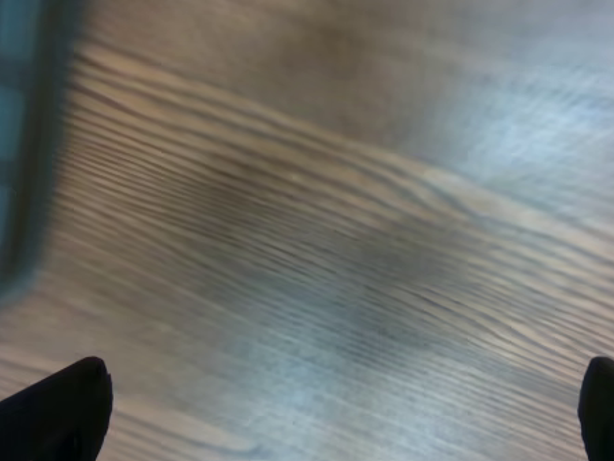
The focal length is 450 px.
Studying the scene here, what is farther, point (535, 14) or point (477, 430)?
point (477, 430)

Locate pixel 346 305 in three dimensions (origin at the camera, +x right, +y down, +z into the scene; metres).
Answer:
(0.019, 0.035, 0.208)

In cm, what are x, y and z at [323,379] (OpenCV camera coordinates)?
(0.8, 7.3, 22.0)

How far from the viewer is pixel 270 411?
230 mm

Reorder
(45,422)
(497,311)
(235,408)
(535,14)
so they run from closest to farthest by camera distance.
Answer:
1. (45,422)
2. (535,14)
3. (497,311)
4. (235,408)

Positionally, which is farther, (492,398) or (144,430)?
(144,430)

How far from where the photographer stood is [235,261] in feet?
0.70

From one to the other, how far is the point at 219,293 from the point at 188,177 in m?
0.06

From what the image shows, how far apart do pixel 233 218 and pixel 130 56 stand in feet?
0.28

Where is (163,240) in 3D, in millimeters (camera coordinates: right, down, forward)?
(-69, 5, 220)

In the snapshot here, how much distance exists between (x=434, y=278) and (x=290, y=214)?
2.80 inches

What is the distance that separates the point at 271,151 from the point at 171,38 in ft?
0.21

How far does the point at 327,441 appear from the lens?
0.23 m

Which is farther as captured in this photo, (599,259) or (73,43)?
(73,43)

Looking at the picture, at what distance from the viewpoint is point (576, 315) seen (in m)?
0.19

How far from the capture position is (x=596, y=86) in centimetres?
16.7

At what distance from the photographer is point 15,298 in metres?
0.24

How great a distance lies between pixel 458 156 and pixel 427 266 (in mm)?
50

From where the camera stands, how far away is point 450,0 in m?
0.17

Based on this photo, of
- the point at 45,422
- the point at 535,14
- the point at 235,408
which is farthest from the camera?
the point at 235,408

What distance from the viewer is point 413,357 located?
0.21m

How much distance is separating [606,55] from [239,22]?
149 millimetres

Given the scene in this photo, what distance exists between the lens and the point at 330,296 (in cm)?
20.9
